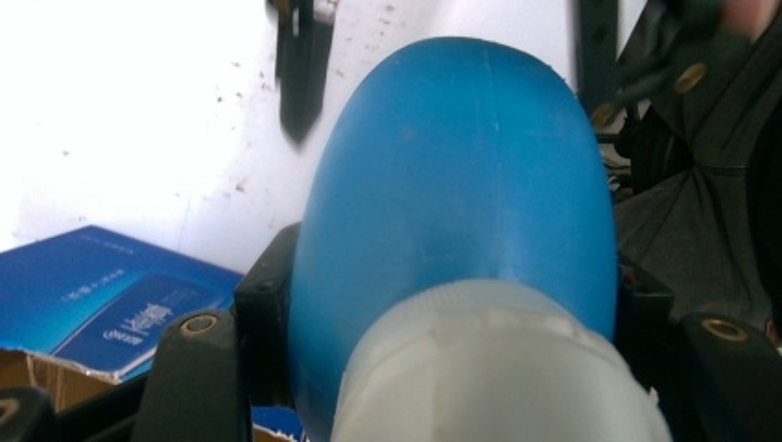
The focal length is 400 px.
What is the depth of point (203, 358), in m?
0.062
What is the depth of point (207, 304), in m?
0.311
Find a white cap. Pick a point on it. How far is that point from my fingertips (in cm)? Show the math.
Where the fingertips would meet: pixel (425, 248), depth ≈ 11.4 cm
White cap: pixel (478, 367), depth ≈ 4.8 cm
Forward = object depth − fingertip depth = 4.8 − 11.4 = -6.6 cm
Right of the fingertips ≈ 0.1 cm
Down from the fingertips ≈ 1.0 cm
Distance = √(forward² + right² + down²) = √((-6.6)² + 0.1² + 1.0²) = 6.7 cm
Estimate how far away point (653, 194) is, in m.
0.456
